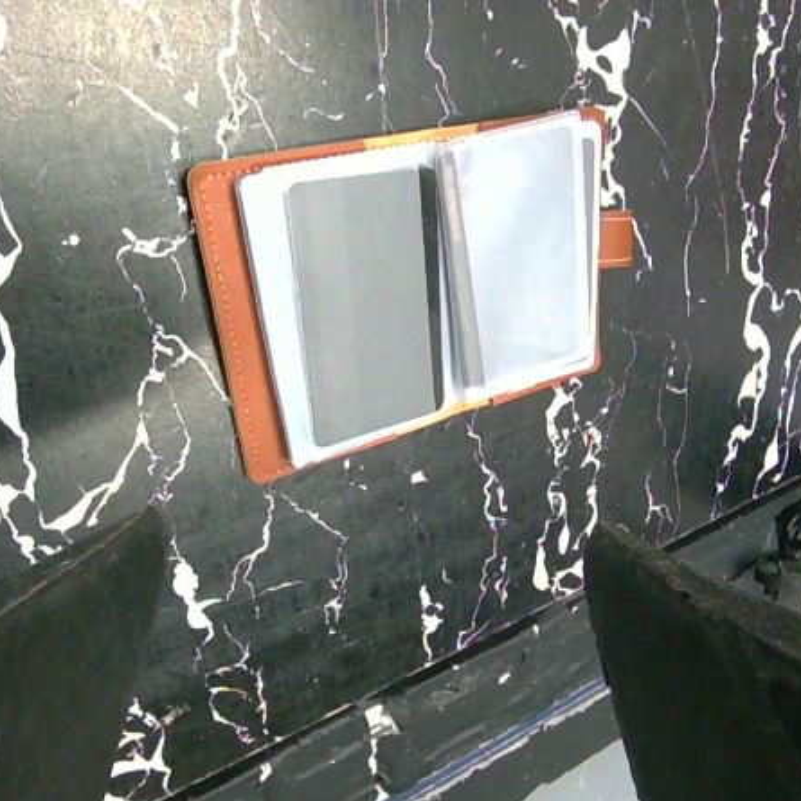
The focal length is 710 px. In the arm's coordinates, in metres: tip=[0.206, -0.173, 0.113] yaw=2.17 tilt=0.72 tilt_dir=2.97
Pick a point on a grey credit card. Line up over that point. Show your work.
Grey credit card: at (362, 233)
Where the gripper would land: (215, 398)
Offset right in the image ≈ 0.047 m
Offset up in the image ≈ 0.050 m
Image right, in the arm's axes = (cos(yaw), sin(yaw)) = (cos(2.17), sin(2.17)) = (-0.564, 0.826)
Image up, in the arm's axes = (-sin(yaw), cos(yaw)) = (-0.826, -0.564)
Move = offset right * image right + offset up * image up = 0.047 * (-0.564, 0.826) + 0.050 * (-0.826, -0.564) = (-0.068, 0.011) m
Goal = tip + move = (0.206, -0.173) + (-0.068, 0.011) = (0.138, -0.162) m
Distance to move = sqrt((-0.068)^2 + 0.011^2) = 0.069 m
Lined up before the move (within 0.02 m)? 0.069 >= 0.02, so no
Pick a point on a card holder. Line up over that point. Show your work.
Card holder: at (346, 305)
Where the gripper would land: (215, 398)
Offset right in the image ≈ 0.041 m
Offset up in the image ≈ 0.028 m
Image right, in the arm's axes = (cos(yaw), sin(yaw)) = (cos(2.17), sin(2.17)) = (-0.564, 0.826)
Image up, in the arm's axes = (-sin(yaw), cos(yaw)) = (-0.826, -0.564)
Move = offset right * image right + offset up * image up = 0.041 * (-0.564, 0.826) + 0.028 * (-0.826, -0.564) = (-0.046, 0.018) m
Goal = tip + move = (0.206, -0.173) + (-0.046, 0.018) = (0.160, -0.155) m
Distance to move = sqrt((-0.046)^2 + 0.018^2) = 0.049 m
Lined up before the move (within 0.02 m)? 0.049 >= 0.02, so no
